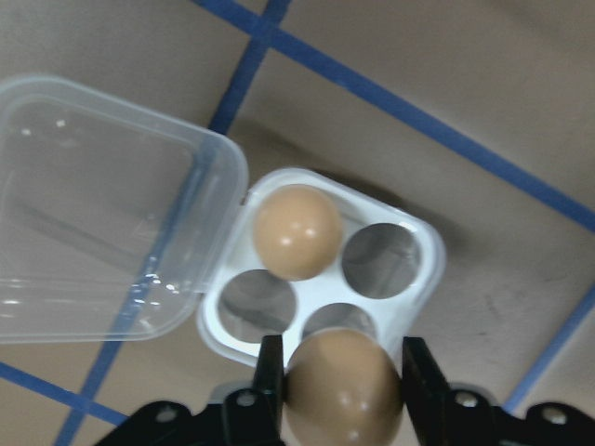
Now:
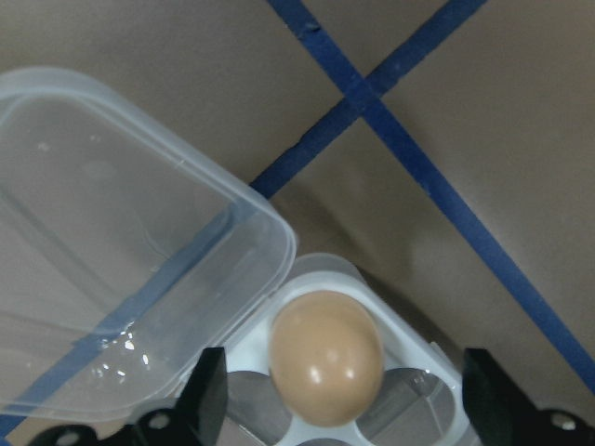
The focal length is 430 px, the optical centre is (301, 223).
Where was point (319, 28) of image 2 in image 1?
out of view
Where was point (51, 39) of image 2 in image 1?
out of view
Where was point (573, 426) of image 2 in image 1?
on the gripper
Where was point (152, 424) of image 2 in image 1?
on the gripper
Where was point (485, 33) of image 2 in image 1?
out of view
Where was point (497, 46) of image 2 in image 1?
out of view
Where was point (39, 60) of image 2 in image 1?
out of view
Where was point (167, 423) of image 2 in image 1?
on the gripper
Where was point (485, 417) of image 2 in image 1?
on the gripper
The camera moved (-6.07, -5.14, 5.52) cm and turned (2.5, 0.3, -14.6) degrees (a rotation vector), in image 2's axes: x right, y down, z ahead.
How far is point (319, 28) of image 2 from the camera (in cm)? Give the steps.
In image 1: out of view, so can't triangulate
Estimated depth ≈ 16.8 cm
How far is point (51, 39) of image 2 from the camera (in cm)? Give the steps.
In image 1: out of view, so can't triangulate
Estimated depth ≈ 16.7 cm
